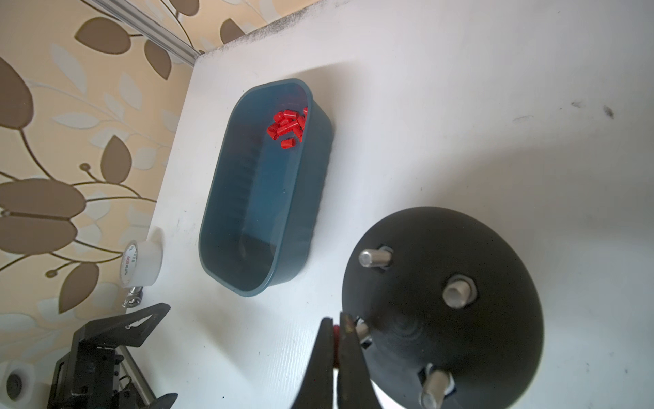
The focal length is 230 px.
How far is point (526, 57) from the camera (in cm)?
20.5
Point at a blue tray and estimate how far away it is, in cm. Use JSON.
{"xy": [266, 185], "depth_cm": 36.5}
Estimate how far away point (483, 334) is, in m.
0.10
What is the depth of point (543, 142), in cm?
18.8
